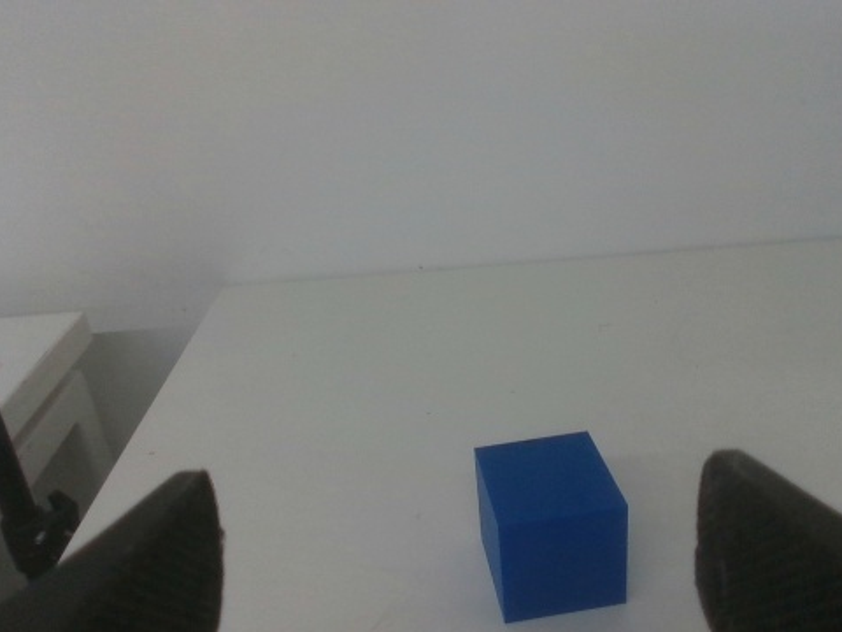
(1) How big is the gap between the gripper tips and the blue cube? Round it.
Solution: 0.18 m
